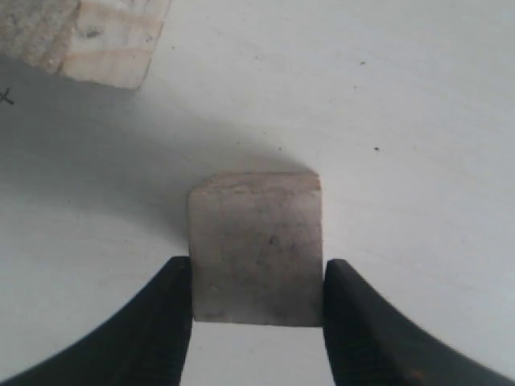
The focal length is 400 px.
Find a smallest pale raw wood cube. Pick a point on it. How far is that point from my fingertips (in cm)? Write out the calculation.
Where the fingertips would meet: at (254, 282), depth ≈ 12.0 cm
Smallest pale raw wood cube: at (256, 228), depth ≈ 10.7 cm
Ahead = object depth - fingertip depth = 10.7 - 12.0 = -1.3 cm
Right of the fingertips ≈ 0.1 cm
Down from the fingertips ≈ -1.8 cm
Total distance = sqrt(ahead^2 + right^2 + down^2) = sqrt((-1.3)^2 + 0.1^2 + (-1.8)^2) = 2.2 cm
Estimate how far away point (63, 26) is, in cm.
10.1
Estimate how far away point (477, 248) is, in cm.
14.3
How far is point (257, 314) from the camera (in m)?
0.108
